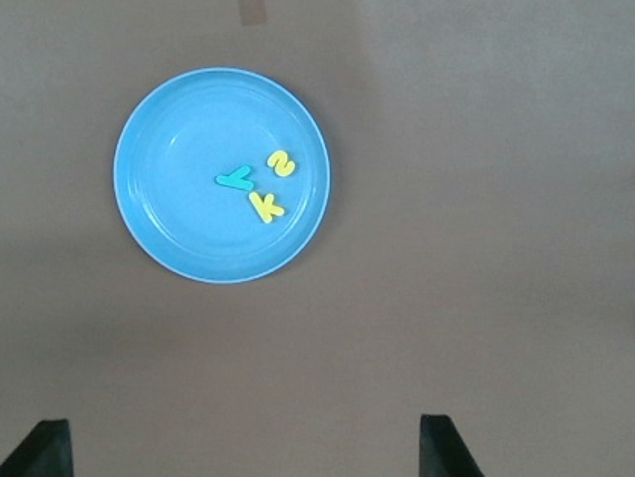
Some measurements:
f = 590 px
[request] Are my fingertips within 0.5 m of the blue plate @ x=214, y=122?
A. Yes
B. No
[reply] A. Yes
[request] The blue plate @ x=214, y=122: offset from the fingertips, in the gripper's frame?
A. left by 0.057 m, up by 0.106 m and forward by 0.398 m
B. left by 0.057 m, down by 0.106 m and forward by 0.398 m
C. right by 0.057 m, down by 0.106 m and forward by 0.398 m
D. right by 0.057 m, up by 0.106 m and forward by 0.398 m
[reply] A. left by 0.057 m, up by 0.106 m and forward by 0.398 m
